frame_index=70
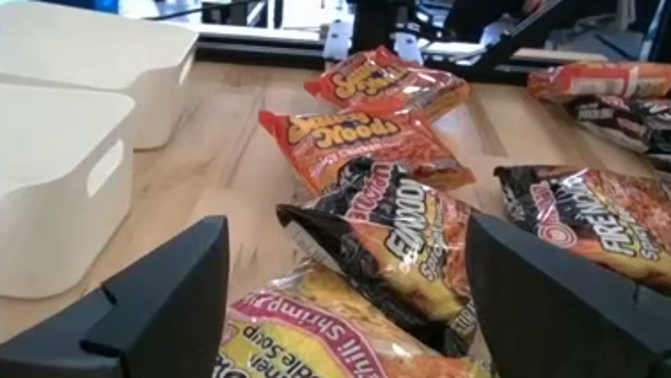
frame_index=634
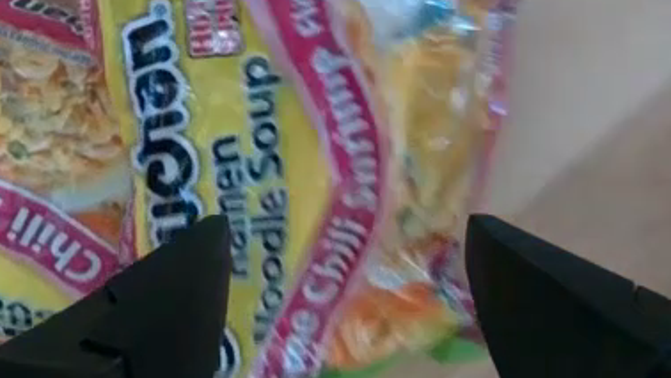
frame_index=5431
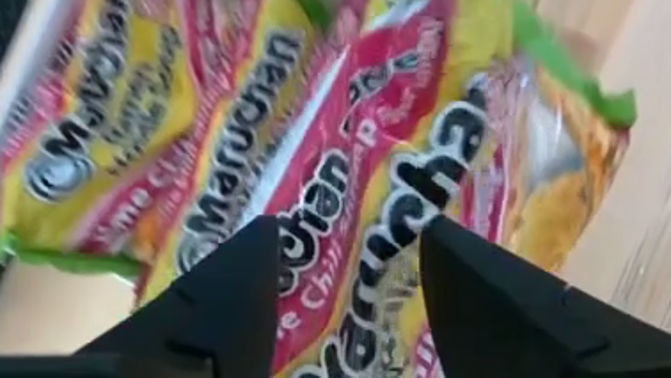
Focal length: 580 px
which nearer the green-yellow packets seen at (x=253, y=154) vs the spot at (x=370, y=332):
The spot at (x=370, y=332)
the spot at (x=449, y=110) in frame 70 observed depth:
0.65 meters
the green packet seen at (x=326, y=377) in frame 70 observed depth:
0.26 meters
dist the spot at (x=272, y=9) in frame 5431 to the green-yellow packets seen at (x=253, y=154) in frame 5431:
0.05 meters
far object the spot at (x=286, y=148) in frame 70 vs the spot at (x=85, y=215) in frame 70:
The spot at (x=286, y=148) in frame 70
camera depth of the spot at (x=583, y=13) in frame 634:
0.17 meters
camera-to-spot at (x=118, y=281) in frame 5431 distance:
0.29 meters
